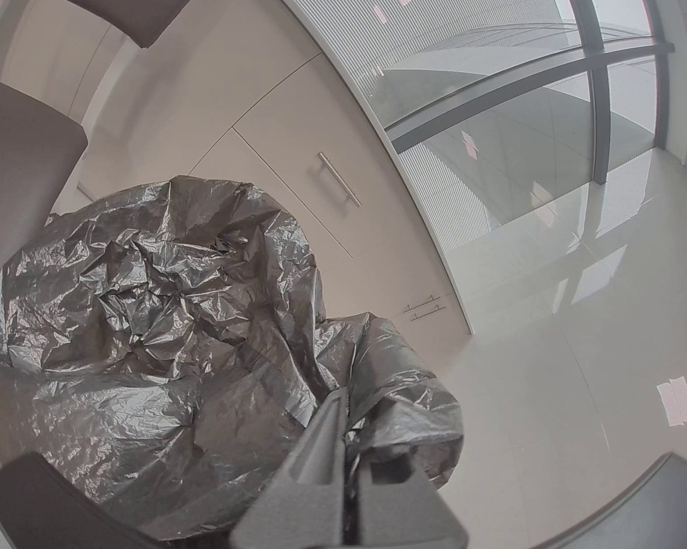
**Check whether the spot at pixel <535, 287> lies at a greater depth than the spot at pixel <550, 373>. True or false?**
true

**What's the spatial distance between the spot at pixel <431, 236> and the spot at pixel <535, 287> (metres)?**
0.843

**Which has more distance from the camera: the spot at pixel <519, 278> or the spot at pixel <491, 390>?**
spot at pixel <519, 278>

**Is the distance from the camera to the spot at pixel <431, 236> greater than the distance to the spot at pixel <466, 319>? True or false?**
false

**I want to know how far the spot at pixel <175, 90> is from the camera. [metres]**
0.313

